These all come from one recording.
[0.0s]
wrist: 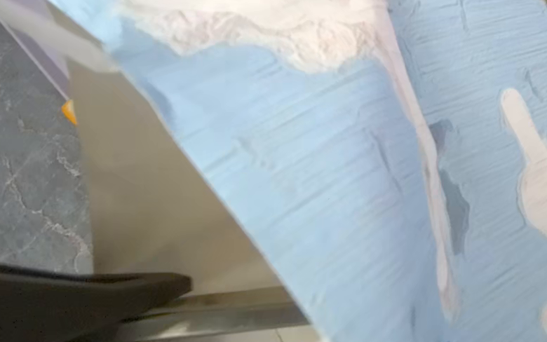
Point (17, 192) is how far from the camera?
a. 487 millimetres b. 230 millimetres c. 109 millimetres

a.

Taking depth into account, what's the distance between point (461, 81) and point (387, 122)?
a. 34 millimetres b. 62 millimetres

a.

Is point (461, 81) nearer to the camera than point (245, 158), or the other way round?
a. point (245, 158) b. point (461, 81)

a.

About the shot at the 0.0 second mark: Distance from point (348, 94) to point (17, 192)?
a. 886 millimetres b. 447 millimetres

b.

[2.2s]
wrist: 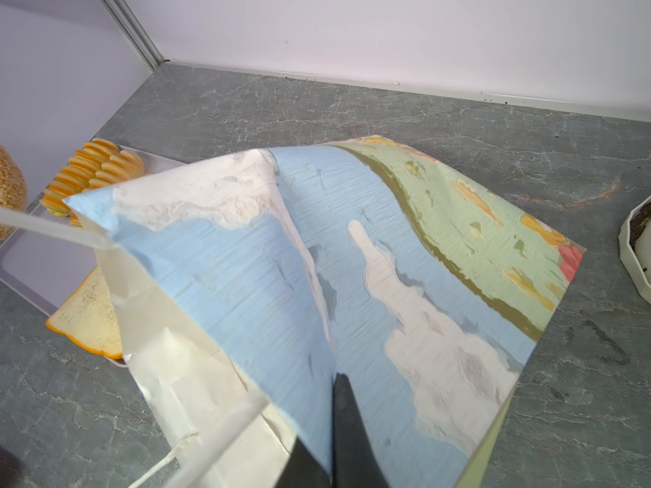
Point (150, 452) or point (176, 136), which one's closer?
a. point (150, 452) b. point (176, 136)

a.

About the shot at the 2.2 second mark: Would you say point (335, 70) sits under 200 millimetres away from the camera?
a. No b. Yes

a.

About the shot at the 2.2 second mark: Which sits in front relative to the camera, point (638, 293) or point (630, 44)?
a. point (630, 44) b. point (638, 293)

b.

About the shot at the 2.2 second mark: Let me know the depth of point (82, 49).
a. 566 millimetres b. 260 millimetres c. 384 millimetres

a.

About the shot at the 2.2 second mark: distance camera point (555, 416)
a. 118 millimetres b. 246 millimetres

b.

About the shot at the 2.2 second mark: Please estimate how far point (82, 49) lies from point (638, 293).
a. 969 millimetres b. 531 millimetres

a.

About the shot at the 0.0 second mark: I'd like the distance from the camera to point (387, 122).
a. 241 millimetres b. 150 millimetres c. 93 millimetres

c.

